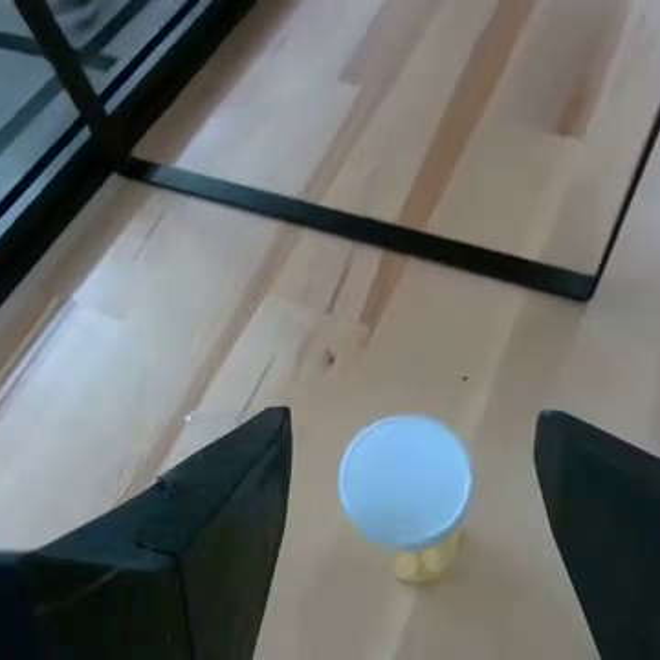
Depth estimate for the white cap at <404, 492>, please. No need to be exact.
Looking through the camera, the white cap at <404, 492> is about 11 centimeters away.
